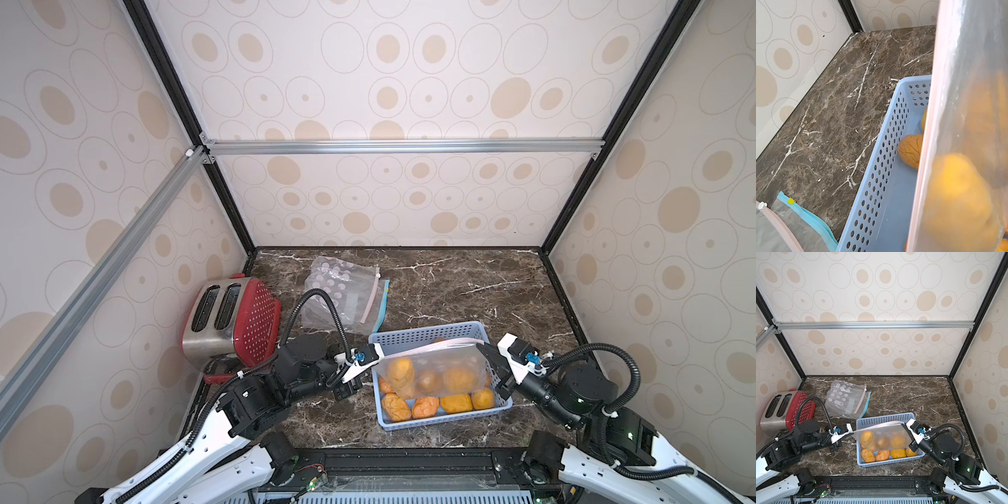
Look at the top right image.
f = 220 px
**Compute the depth of pixel (x=785, y=107) in camera coordinates. [inches] Leave out the unit.**
29.1

**Find the depth of pixel (x=768, y=153). [inches] Leave out the unit.**
24.8

**Can you tell if pixel (x=788, y=0) is closer to the camera than pixel (x=822, y=134)? Write 1 for yes and 0 for no.**
0

**Is pixel (x=882, y=9) nearer than 16 inches to the camera or not? Write 1 for yes and 0 for no.**
0

**Would you say pixel (x=835, y=194) lies more than 33 inches from where the camera is? Write 1 for yes and 0 for no.**
0

**For this image, determine the depth of pixel (x=782, y=193). [inches] Leave out the unit.**
20.0

**What distance is there between pixel (x=782, y=193) and pixel (x=822, y=134)? [inches] Leave out the unit.**
6.3

